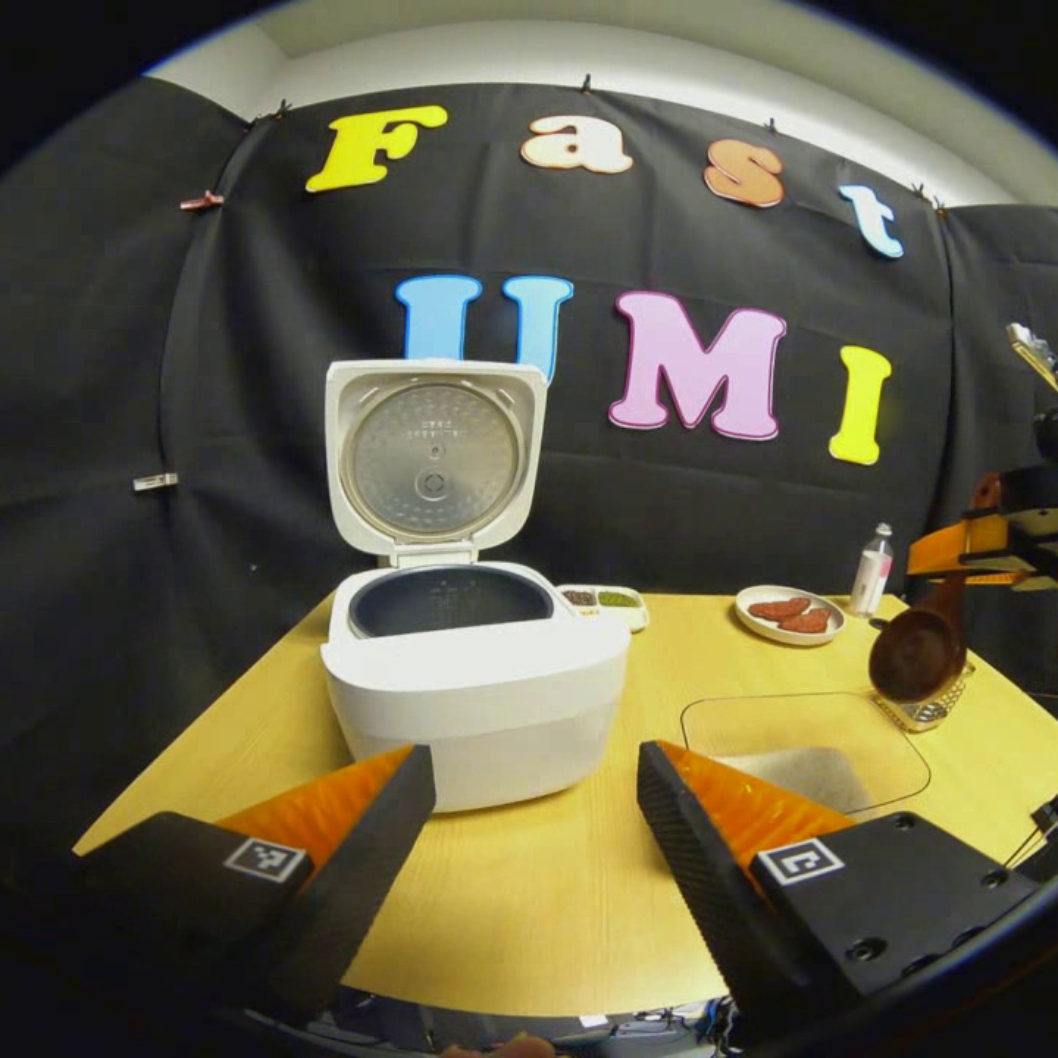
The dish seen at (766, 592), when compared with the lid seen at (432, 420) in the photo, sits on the right.
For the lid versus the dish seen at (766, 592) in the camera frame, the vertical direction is up.
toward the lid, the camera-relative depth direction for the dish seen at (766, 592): closer
